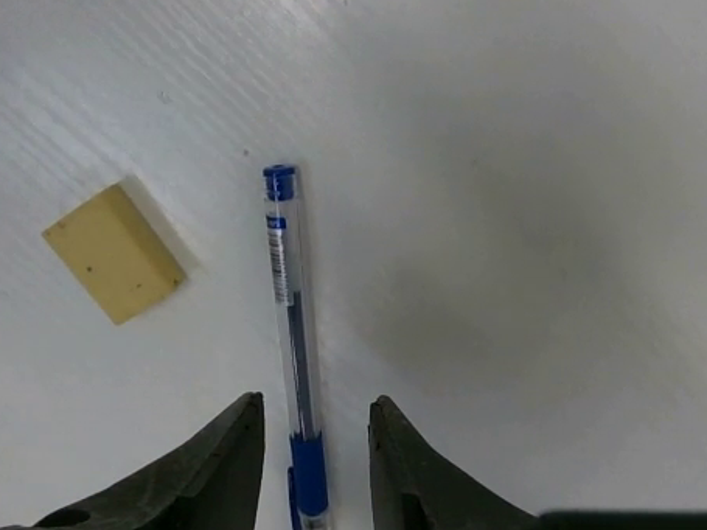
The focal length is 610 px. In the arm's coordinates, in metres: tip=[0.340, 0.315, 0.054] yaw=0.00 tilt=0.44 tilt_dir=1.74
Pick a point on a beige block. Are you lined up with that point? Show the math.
Beige block: pixel (104, 241)
Going straight down, the gripper lands at: (329, 343)
Offset right in the picture ≈ -0.059 m
Offset up in the picture ≈ 0.033 m
Picture right, in the arm's axes = (cos(yaw), sin(yaw)) = (cos(0.00), sin(0.00)) = (1.000, 0.000)
Picture up, in the arm's axes = (-sin(yaw), cos(yaw)) = (0.000, 1.000)
Move = offset right · picture right + offset up · picture up = -0.059 · (1.000, 0.000) + 0.033 · (0.000, 1.000) = (-0.059, 0.033) m
Goal = tip + move = (0.340, 0.315) + (-0.059, 0.033) = (0.281, 0.348) m
Distance to move = √((-0.059)² + 0.033²) = 0.068 m
Lined up (within 0.02 m)? 0.068 ≥ 0.02, so no
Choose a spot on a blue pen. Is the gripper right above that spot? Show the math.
Blue pen: pixel (305, 477)
Going straight down, the gripper lands at: (329, 343)
Offset right in the picture ≈ -0.008 m
Offset up in the picture ≈ -0.047 m
Picture right, in the arm's axes = (cos(yaw), sin(yaw)) = (cos(0.00), sin(0.00)) = (1.000, 0.000)
Picture up, in the arm's axes = (-sin(yaw), cos(yaw)) = (0.000, 1.000)
Move = offset right · picture right + offset up · picture up = -0.008 · (1.000, 0.000) + (-0.047) · (0.000, 1.000) = (-0.008, -0.047) m
Goal = tip + move = (0.340, 0.315) + (-0.008, -0.047) = (0.332, 0.268) m
Distance to move = √((-0.008)² + (-0.047)²) = 0.048 m
Lined up (within 0.02 m)? 0.048 ≥ 0.02, so no
